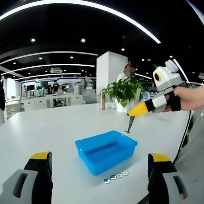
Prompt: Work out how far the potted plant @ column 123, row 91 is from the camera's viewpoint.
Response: 70.7 centimetres.

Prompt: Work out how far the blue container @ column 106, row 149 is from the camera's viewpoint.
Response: 29.2 centimetres.

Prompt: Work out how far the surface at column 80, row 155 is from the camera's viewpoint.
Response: 23.2 centimetres.

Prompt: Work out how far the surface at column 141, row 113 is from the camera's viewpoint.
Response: 19.3 centimetres.

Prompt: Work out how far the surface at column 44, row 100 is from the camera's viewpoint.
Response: 210.9 centimetres.

